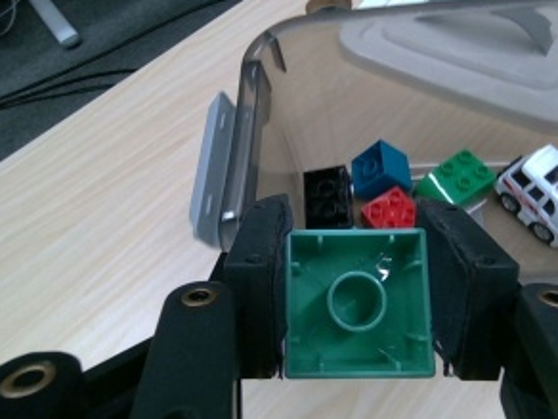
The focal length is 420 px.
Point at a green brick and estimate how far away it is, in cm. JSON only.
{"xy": [362, 303], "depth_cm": 9.3}
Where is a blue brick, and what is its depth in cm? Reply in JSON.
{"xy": [385, 167], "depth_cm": 28.8}
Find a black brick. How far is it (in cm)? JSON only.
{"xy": [329, 196], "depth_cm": 29.2}
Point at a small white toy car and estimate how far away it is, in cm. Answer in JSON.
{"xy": [551, 194], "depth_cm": 25.8}
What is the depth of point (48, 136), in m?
0.390
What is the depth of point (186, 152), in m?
0.361
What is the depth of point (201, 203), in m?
0.199
